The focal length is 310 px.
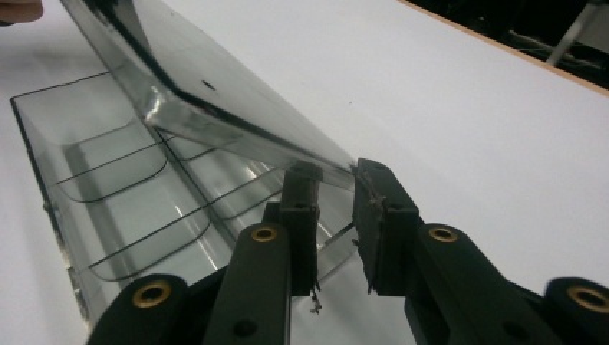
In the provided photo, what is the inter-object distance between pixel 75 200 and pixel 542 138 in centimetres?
35.2

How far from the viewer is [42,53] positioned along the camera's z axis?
29.0cm

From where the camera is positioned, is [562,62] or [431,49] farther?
[562,62]

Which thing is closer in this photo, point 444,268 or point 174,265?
point 444,268

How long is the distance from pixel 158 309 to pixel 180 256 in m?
0.124

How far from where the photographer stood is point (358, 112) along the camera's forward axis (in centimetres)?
26.7

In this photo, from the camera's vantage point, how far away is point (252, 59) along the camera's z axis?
1.026 ft

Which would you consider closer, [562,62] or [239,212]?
[239,212]

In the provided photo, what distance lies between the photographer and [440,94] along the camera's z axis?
297mm

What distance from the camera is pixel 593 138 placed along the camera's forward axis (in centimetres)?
26.8

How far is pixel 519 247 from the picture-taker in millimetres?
190

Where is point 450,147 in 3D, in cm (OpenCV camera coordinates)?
(11.6, -2.0, 24.6)

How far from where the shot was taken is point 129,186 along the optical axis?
197mm

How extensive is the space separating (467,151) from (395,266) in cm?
20.3

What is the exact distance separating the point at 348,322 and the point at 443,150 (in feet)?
0.509

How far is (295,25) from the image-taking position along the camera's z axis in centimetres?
37.1

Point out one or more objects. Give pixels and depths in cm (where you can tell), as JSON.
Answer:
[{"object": "tray", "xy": [108, 164], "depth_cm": 20.8}, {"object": "lid", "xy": [217, 94]}]

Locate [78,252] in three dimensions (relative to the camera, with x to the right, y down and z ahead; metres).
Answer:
(-0.122, 0.043, 0.167)
